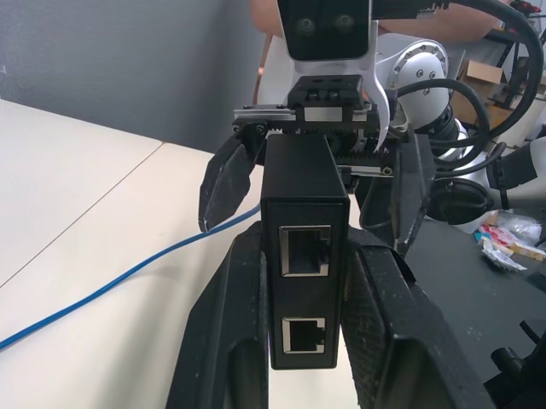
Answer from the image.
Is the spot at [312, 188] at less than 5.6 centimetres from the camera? Nope
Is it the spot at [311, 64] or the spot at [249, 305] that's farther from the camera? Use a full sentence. Of the spot at [311, 64] and the spot at [249, 305], the one with the larger depth is the spot at [311, 64].
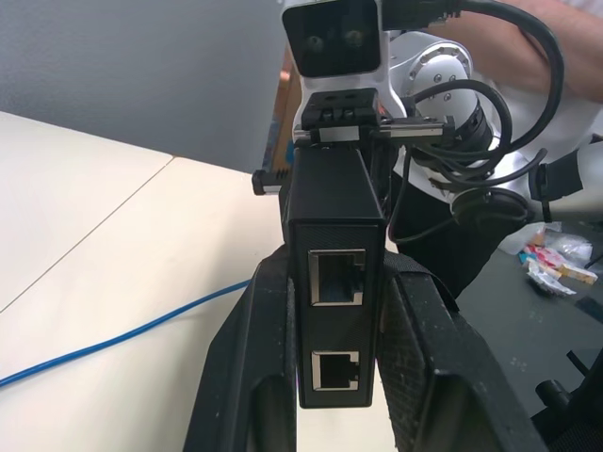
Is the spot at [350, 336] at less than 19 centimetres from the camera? Yep
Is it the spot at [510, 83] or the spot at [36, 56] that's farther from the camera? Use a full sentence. Of the spot at [510, 83] and the spot at [36, 56], the one with the larger depth is the spot at [36, 56].
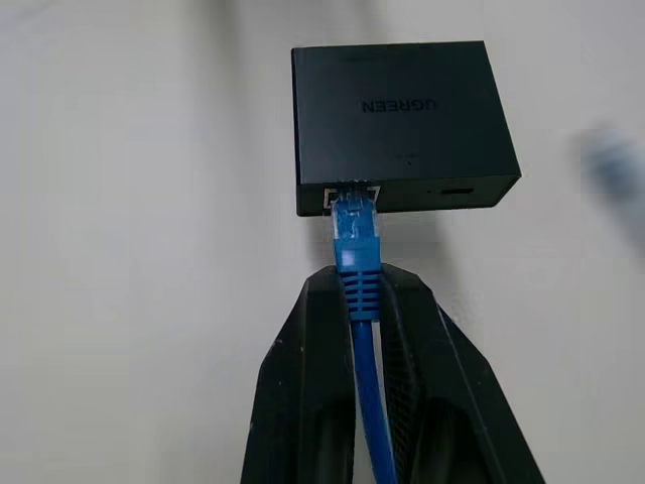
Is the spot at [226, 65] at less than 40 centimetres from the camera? Yep
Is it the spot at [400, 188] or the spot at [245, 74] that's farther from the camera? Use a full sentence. Of the spot at [400, 188] and the spot at [245, 74], the one with the larger depth is the spot at [245, 74].
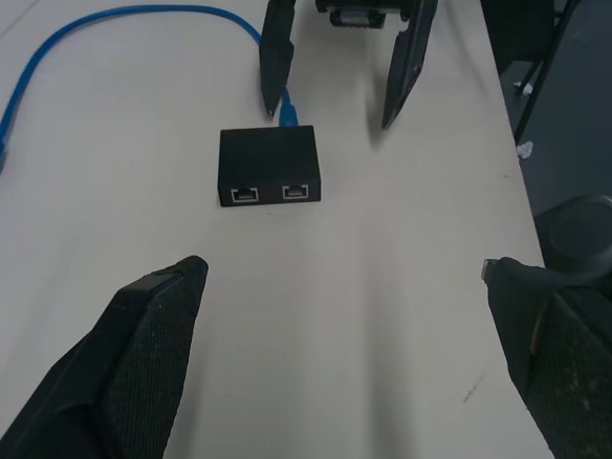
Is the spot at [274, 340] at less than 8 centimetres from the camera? Nope
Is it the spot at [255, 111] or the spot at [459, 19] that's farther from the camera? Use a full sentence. Of the spot at [255, 111] and the spot at [459, 19], the one with the larger depth is the spot at [459, 19].
